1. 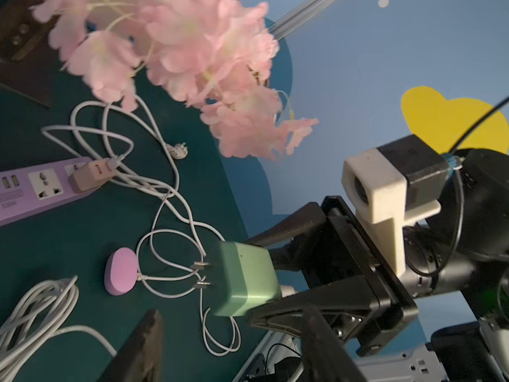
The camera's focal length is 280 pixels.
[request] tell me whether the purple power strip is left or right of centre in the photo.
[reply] left
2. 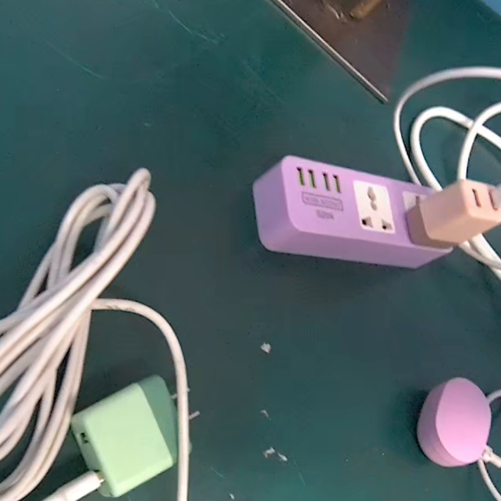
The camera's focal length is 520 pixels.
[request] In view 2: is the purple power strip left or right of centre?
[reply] right
